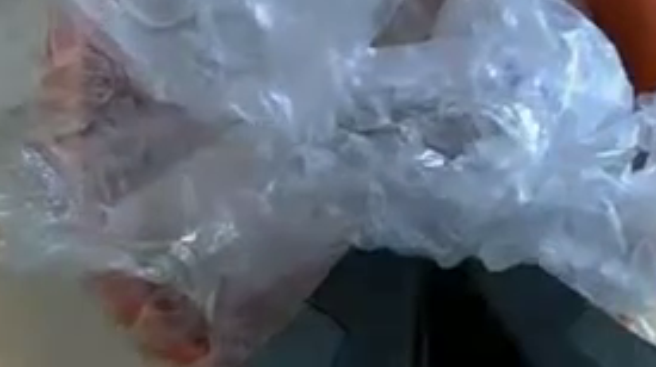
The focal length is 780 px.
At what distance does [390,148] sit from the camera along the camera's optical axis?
0.319 feet

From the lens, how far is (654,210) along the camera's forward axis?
0.330 feet

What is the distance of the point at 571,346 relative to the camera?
0.215 feet

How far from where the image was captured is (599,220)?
98 mm

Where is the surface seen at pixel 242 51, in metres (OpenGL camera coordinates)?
(-0.011, 0.018, -0.104)

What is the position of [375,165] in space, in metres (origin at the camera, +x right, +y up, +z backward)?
(0.006, 0.002, -0.097)

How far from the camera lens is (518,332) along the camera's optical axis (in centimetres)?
6.8

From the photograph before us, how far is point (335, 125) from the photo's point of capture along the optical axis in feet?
0.33

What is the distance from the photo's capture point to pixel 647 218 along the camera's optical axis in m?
0.10

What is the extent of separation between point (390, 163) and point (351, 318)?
2.8cm

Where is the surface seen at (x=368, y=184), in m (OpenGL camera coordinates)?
(0.005, 0.000, -0.097)

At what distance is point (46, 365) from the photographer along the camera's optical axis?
180 millimetres

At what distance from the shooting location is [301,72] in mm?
102
